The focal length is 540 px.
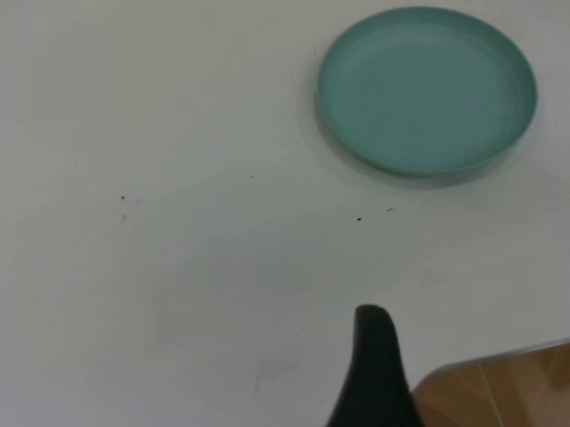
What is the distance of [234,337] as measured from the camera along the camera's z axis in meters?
0.43

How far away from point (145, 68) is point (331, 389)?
370 mm

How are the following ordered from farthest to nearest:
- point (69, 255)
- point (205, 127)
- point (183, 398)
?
1. point (205, 127)
2. point (69, 255)
3. point (183, 398)

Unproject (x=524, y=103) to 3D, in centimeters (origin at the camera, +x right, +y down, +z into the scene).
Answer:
(21.8, -10.9, 51.5)

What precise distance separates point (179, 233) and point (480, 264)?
0.836 feet

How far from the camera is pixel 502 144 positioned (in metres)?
0.50

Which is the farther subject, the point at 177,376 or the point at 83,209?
the point at 83,209

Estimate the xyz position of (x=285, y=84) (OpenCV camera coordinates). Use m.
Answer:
(-0.006, -0.136, 0.547)

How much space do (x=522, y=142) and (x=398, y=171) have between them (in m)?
0.12

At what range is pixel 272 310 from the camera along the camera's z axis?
17.32 inches

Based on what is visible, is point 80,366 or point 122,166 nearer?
point 80,366

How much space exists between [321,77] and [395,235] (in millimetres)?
175

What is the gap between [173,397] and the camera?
41.3cm

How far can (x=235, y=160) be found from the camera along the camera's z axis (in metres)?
0.51

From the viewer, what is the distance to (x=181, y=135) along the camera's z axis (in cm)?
52.5

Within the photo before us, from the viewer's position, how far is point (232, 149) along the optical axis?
514mm

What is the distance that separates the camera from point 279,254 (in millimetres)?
462

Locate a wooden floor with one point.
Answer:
(499, 390)
